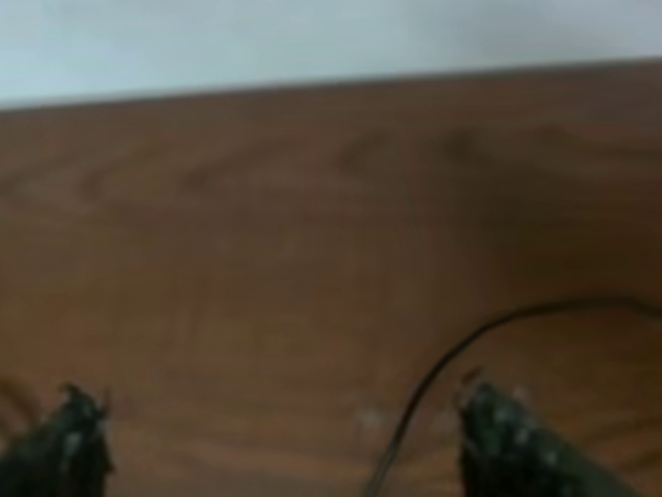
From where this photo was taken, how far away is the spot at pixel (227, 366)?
That's 45.3 centimeters.

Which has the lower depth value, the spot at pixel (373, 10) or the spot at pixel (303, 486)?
The closer one is the spot at pixel (303, 486).

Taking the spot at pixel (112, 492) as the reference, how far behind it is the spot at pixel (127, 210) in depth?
I'd say 10.9 centimeters.

